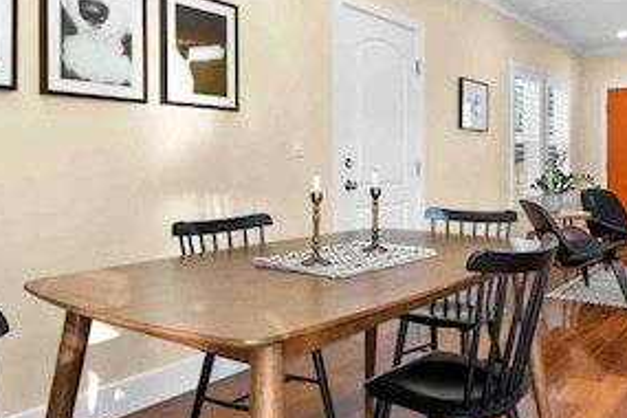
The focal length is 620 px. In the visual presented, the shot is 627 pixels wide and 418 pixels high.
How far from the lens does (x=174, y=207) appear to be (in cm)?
283

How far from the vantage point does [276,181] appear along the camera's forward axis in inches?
131

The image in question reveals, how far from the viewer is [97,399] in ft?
8.61

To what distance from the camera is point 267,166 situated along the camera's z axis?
129 inches

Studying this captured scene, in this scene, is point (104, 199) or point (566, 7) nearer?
point (104, 199)

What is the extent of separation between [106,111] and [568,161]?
613 centimetres

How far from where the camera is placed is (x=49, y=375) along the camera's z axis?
2446 mm

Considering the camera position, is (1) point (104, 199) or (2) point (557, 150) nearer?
(1) point (104, 199)

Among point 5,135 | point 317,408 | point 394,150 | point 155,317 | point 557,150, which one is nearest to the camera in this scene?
point 155,317

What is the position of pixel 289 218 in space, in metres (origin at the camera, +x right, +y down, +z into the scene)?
(-0.11, 0.04, 3.38)

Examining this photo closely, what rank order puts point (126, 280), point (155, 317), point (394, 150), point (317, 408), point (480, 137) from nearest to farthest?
point (155, 317) < point (126, 280) < point (317, 408) < point (394, 150) < point (480, 137)

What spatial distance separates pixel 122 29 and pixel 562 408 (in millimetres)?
2402

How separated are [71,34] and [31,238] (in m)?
0.78

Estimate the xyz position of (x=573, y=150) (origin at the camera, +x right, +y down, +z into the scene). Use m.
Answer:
(3.23, -0.73, 7.36)

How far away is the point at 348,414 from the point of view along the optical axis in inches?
102

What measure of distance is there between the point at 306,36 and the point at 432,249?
5.74 feet

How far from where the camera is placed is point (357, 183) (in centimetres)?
385

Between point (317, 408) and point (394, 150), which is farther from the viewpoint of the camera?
point (394, 150)

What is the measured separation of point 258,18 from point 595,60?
5.81 m

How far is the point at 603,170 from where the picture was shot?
24.3 feet

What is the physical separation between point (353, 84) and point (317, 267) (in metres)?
2.16

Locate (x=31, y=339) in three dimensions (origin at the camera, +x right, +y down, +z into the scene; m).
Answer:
(-1.00, 0.46, 2.39)

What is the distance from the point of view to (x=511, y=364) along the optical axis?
1.63 metres
